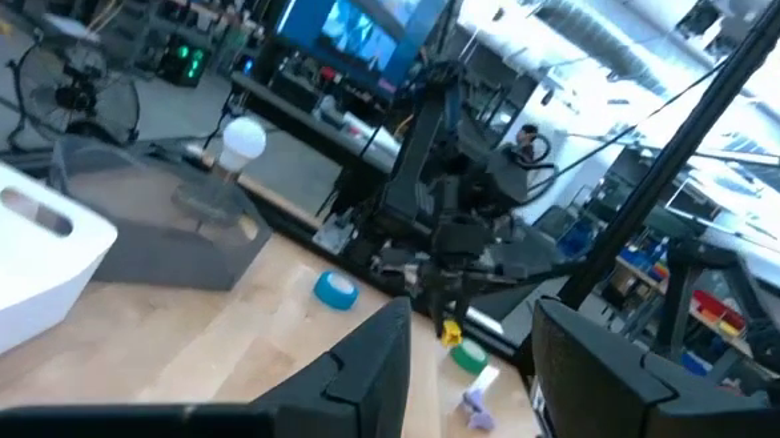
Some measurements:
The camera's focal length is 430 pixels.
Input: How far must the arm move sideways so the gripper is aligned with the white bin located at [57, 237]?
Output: 31.0 centimetres to the left.
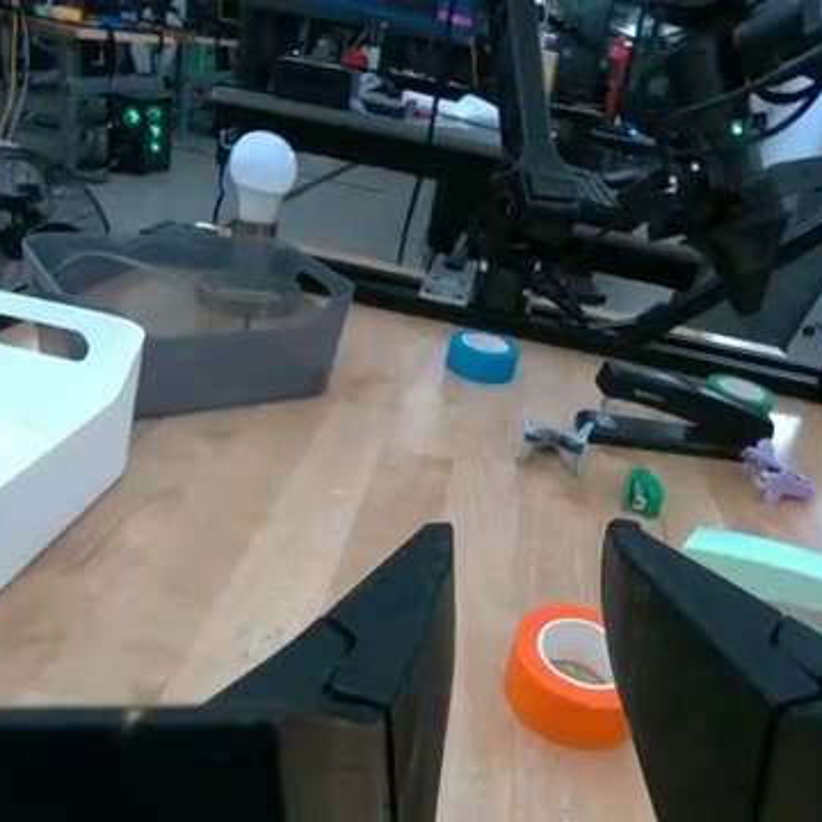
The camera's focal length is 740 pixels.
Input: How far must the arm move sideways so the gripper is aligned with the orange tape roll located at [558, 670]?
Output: 3.3 centimetres to the right.
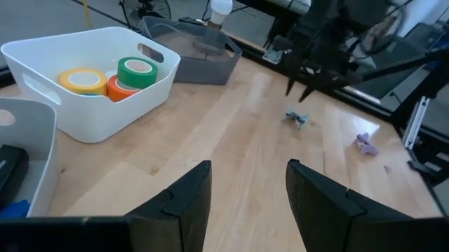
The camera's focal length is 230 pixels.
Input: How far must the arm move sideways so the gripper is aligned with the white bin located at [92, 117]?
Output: 16.5 centimetres to the left.
